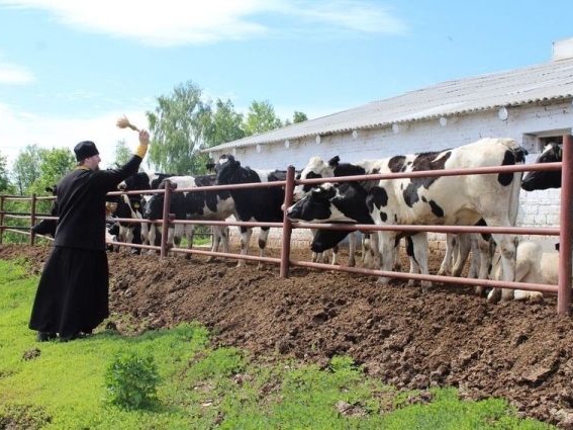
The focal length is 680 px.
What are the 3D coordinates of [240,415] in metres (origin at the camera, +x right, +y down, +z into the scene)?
(-0.33, 1.40, 4.78)

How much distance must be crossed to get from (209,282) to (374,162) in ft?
10.8

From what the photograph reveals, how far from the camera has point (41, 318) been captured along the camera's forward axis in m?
7.60

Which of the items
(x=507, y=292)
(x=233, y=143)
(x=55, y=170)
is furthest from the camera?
(x=55, y=170)

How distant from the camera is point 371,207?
903cm

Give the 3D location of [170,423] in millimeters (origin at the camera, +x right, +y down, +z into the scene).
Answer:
(-815, 1460, 4793)

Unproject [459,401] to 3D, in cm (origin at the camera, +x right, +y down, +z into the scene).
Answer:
(113, 122, 448)

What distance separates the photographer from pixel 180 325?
7.27 metres

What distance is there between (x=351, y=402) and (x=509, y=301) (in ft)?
6.67

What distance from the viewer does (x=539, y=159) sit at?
27.4ft

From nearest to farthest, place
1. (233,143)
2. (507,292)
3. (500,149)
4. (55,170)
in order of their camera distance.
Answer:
(507,292) < (500,149) < (233,143) < (55,170)

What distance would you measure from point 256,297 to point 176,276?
210cm

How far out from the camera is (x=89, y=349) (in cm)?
694

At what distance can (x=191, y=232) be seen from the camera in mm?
14083

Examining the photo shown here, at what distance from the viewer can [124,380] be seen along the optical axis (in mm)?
5203

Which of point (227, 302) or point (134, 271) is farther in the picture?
point (134, 271)

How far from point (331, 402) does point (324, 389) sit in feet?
0.94

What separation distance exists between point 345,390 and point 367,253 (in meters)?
6.05

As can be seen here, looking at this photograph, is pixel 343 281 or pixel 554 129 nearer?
pixel 343 281

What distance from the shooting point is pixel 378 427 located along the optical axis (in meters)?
4.25

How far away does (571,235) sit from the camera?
5.17m

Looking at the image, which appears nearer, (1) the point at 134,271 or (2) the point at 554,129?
(1) the point at 134,271

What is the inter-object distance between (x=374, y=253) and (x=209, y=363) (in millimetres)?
5329
